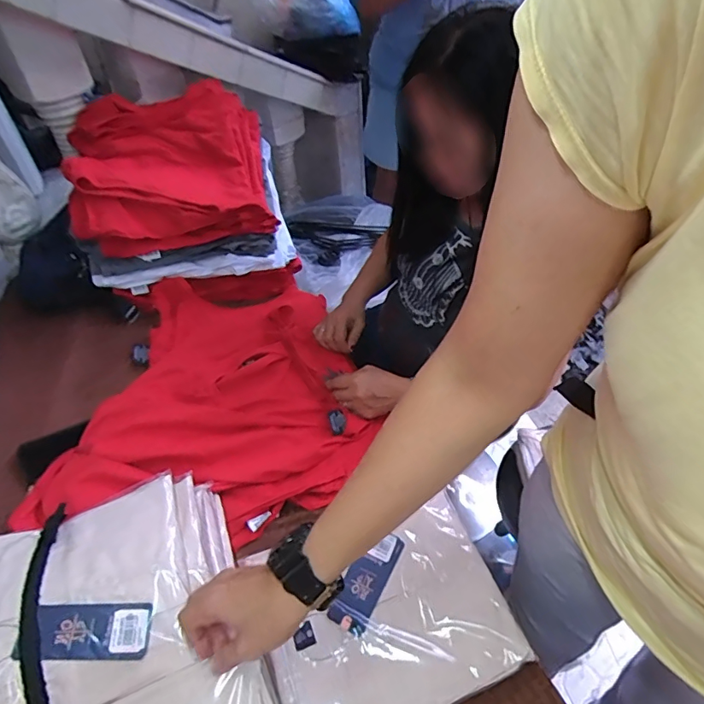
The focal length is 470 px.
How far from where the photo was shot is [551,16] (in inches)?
7.91

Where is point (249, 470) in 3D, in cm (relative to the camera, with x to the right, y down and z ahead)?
(-15.1, 17.5, 70.2)

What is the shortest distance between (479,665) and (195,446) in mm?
465

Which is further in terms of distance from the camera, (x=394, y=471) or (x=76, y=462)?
(x=76, y=462)

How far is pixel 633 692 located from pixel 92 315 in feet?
3.627

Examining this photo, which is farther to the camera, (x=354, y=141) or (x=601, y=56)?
(x=354, y=141)

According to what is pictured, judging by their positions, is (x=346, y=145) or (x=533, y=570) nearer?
(x=533, y=570)

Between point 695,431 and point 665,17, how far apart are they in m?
0.187

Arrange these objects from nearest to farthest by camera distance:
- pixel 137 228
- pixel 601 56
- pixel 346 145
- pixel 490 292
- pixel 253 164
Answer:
pixel 601 56 → pixel 490 292 → pixel 137 228 → pixel 253 164 → pixel 346 145

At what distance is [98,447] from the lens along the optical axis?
69.0 centimetres

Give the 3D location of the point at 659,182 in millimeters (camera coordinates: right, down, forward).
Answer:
(135, -74, 208)

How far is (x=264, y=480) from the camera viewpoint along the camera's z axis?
2.300 ft

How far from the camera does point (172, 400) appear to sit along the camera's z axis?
2.559ft

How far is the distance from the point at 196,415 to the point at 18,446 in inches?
11.77

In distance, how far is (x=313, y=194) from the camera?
67.24 inches

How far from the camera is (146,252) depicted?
3.054 ft

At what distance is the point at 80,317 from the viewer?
3.249 feet

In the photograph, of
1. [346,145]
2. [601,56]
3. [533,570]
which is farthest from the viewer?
[346,145]

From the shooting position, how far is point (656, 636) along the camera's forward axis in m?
0.401

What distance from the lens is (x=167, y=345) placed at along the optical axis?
91.0 cm

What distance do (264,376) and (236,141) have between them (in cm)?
60.8

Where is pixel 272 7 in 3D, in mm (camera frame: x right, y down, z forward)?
(-389, -1678, 2311)

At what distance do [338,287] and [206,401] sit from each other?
21.32 inches
